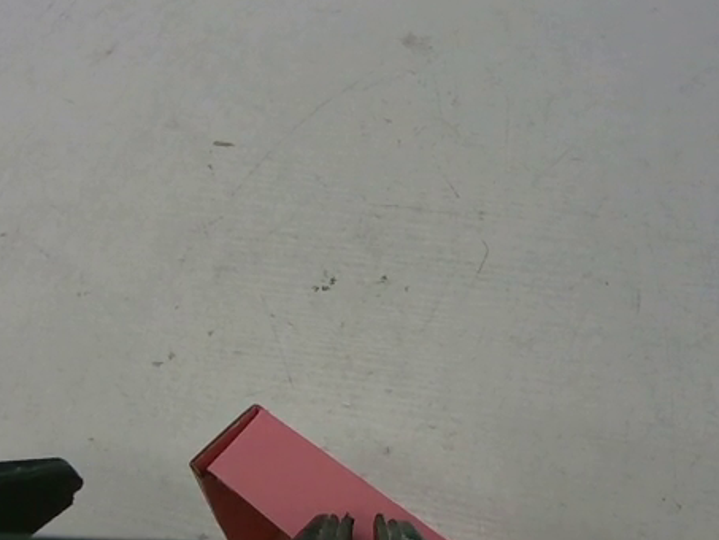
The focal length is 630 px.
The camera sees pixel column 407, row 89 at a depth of 12.8 in.
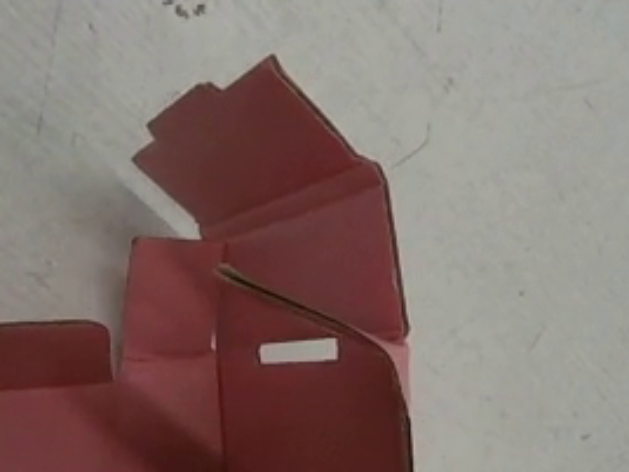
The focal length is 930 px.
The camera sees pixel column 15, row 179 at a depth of 8.0 in.
